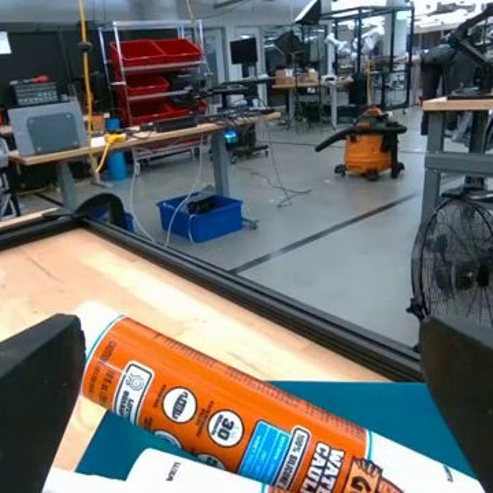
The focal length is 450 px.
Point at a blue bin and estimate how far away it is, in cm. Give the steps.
Position in the image: (199, 226)
Edge pixels: (160, 219), (241, 219)
Size in pixels = 241 - 160 = 81 px
True size ≈ 55.3 cm
Distance from the camera = focal length * true size / size in pixels = 450 * 55.3 / 81 = 307.2 cm
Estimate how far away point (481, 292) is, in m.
1.550
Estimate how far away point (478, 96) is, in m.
2.262
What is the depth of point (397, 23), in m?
4.525
